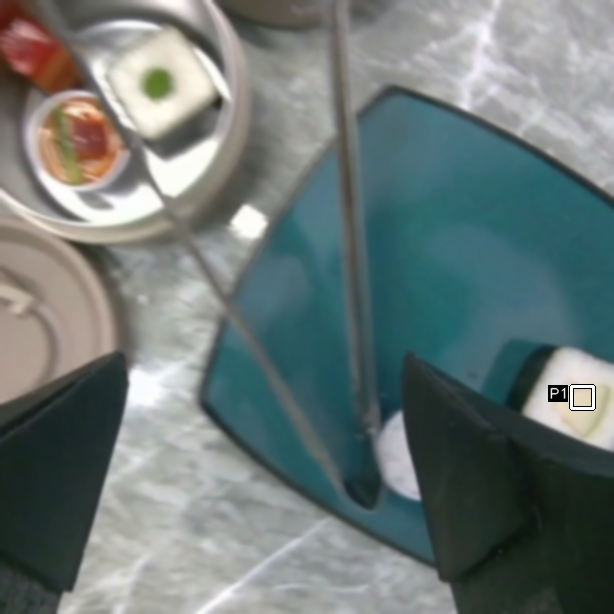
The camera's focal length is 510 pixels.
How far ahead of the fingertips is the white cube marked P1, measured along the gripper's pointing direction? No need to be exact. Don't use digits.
Two centimetres
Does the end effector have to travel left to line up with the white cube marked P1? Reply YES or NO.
NO
